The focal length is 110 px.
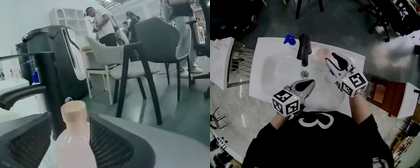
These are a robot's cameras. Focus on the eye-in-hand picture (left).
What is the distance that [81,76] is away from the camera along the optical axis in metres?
1.483

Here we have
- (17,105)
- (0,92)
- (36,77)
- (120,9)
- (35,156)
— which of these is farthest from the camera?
(120,9)

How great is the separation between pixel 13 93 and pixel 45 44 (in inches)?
46.67

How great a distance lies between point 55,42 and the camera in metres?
1.132

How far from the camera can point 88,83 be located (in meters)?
1.453

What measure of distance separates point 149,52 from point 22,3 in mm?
2676

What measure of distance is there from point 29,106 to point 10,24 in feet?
4.858

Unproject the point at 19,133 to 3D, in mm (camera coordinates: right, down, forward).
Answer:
(-52, 36, 57)

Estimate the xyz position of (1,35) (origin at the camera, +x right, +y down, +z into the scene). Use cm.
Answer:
(-138.1, -62.2, 95.3)

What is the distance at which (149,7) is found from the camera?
4.485m

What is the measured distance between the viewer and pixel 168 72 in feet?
4.909

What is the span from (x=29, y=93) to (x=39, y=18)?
2.691 m

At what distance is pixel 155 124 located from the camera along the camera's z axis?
91.1cm

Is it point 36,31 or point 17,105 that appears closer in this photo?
point 17,105

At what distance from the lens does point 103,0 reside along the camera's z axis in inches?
227.25

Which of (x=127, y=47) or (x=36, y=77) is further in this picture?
(x=127, y=47)

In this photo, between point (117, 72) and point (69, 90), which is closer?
point (117, 72)

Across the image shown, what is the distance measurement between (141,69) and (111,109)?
567mm

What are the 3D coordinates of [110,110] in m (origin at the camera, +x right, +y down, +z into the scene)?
(0.061, 0.275, 1.193)

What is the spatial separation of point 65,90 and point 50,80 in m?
1.189

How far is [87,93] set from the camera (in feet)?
5.208

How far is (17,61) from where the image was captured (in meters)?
1.155

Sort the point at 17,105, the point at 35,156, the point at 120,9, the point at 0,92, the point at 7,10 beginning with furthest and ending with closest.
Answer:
the point at 120,9, the point at 7,10, the point at 0,92, the point at 17,105, the point at 35,156
